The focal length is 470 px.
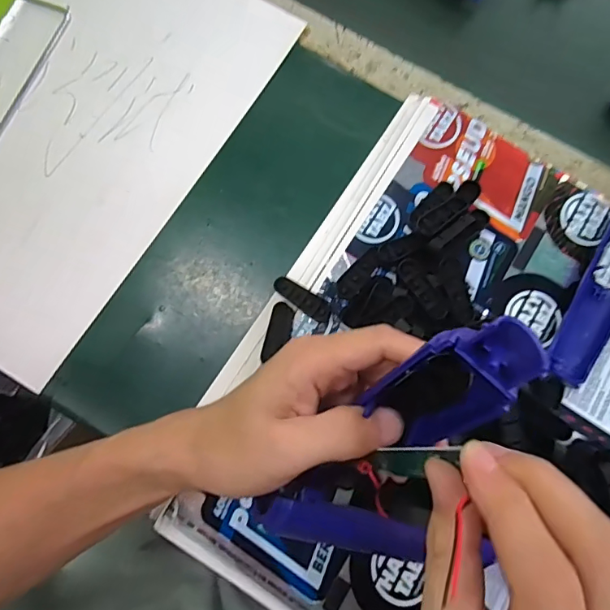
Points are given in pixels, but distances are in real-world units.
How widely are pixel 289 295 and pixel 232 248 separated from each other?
6.1 cm

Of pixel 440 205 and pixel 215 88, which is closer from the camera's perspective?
pixel 440 205

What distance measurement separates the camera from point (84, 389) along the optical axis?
369 millimetres

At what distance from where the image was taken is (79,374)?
372 mm

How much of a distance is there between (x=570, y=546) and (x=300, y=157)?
31.6 cm

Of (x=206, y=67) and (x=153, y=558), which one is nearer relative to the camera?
(x=206, y=67)

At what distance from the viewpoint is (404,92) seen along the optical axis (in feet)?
1.283

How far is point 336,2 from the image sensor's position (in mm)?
402

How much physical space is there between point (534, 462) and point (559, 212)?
0.849 ft

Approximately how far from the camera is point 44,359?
375mm

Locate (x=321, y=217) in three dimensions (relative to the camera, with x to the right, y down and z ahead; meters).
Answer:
(0.014, -0.074, 0.380)

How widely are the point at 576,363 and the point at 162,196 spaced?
13.41 inches

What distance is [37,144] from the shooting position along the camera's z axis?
390mm

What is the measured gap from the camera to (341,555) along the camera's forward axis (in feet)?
1.125

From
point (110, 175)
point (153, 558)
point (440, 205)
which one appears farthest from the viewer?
point (153, 558)

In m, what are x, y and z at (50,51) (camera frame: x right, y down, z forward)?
(-0.223, -0.225, 0.402)

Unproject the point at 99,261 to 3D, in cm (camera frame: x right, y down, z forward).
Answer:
(-15.8, -3.8, 38.1)

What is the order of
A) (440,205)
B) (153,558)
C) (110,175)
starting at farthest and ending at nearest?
(153,558), (110,175), (440,205)

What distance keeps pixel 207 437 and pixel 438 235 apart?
206 mm

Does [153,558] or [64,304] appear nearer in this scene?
[64,304]

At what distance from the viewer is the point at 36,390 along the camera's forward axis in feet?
1.227

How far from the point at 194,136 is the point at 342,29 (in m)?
0.168

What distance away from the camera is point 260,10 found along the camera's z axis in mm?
398
